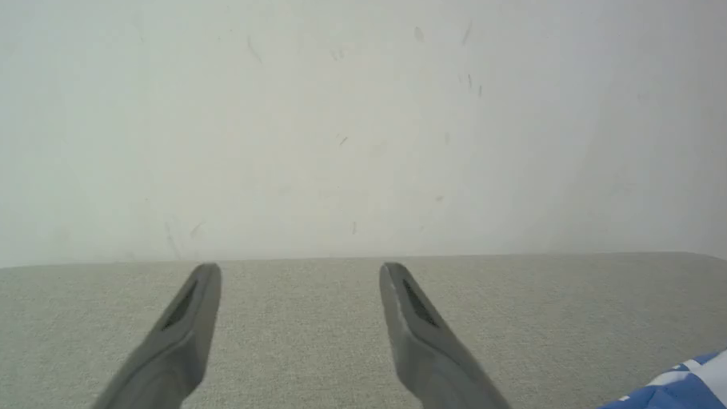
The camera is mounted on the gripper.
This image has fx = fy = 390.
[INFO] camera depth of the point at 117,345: 28.4cm.
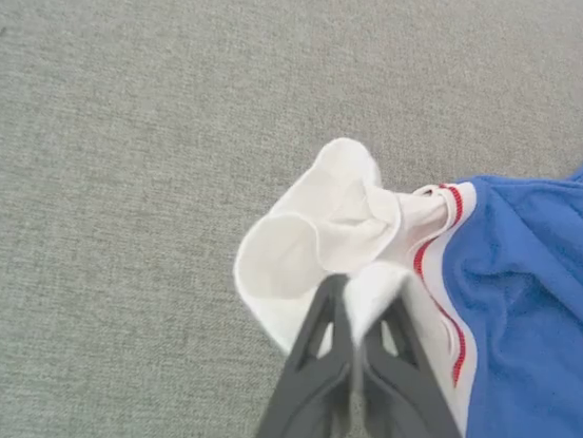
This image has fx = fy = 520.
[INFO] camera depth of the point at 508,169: 24.3cm.
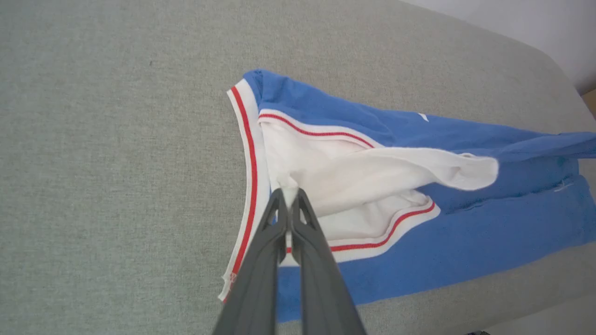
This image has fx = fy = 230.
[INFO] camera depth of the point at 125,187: 16.5cm.
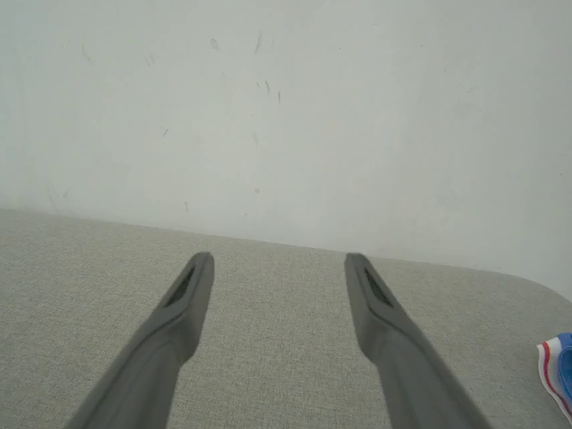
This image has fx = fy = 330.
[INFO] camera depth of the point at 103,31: 47.7cm.
